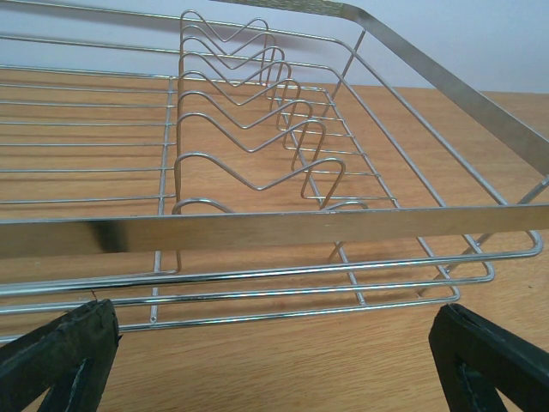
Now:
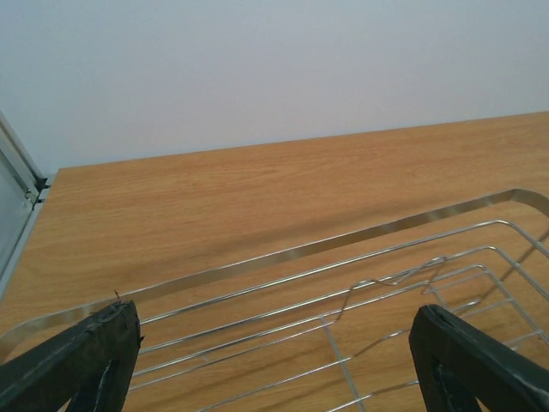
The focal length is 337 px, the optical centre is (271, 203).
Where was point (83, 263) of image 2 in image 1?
out of view
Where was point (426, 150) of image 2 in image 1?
[389, 106]
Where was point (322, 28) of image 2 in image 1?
out of view
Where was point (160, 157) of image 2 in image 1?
[70, 74]
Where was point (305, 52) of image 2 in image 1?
out of view
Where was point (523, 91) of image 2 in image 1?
[482, 63]
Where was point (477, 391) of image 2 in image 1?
on the gripper
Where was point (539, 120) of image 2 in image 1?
[494, 97]
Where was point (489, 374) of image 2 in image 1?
on the gripper
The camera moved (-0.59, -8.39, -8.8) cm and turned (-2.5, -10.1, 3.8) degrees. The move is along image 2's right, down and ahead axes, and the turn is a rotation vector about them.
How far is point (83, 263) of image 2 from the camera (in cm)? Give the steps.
Same point in image 1: out of view, so can't triangulate
Depth by eye ≈ 36.9 cm
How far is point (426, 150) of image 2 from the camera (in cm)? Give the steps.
Same point in image 1: (389, 106)
Lens distortion: small
Without the rotation = (389, 106) rotated by (2.5, 10.1, -3.8) degrees = (455, 71)
Shift in y = 71 - 150 = -79 px
Pixels from centre = 71 - 203 = -132 px
Depth = (focal length * move down - pixels from centre * move ahead) / shift = (337 * (-8.39) - (-132) * (-8.8)) / (-79) = (-2827.43 - 1161.6) / (-79) = -3989.03 / (-79) = 50.5 cm
